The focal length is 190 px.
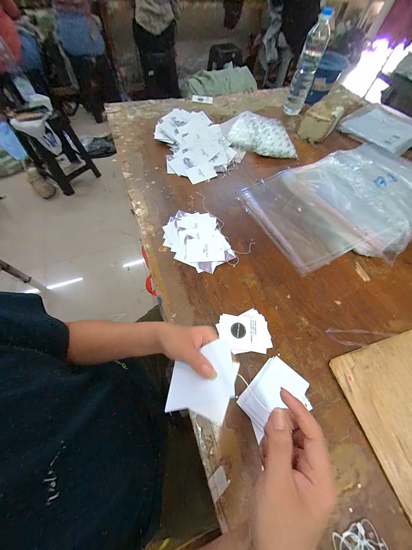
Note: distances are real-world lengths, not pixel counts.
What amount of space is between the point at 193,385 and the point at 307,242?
471 millimetres

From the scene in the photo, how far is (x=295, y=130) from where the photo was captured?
76.7 centimetres

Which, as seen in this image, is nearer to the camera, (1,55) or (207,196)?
(207,196)

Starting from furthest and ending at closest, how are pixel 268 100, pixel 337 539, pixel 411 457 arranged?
pixel 268 100 → pixel 411 457 → pixel 337 539

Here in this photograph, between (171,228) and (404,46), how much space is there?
2.368 m

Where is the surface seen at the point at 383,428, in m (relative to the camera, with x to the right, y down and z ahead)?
(0.300, 0.259, 0.321)

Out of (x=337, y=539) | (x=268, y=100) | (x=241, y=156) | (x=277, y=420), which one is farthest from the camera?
(x=268, y=100)

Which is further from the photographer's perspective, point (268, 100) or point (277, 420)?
point (268, 100)

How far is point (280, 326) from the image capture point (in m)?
0.397

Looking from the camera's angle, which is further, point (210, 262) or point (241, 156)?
point (241, 156)

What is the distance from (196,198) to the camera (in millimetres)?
565

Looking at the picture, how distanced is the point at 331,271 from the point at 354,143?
61.7 centimetres

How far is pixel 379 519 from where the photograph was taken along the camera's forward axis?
0.272m

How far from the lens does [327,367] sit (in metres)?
0.364

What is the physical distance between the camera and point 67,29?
1.552 metres

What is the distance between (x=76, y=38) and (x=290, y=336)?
2.653 m

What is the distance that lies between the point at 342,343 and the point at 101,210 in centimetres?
170.4

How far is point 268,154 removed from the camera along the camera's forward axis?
2.161ft

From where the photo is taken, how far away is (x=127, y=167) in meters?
0.604

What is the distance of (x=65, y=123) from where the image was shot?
1.351 metres

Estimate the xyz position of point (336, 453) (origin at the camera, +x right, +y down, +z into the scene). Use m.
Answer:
(0.208, 0.285, 0.303)

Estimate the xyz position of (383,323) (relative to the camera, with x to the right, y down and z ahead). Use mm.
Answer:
(384, 104, 410)

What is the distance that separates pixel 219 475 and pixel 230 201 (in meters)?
0.592
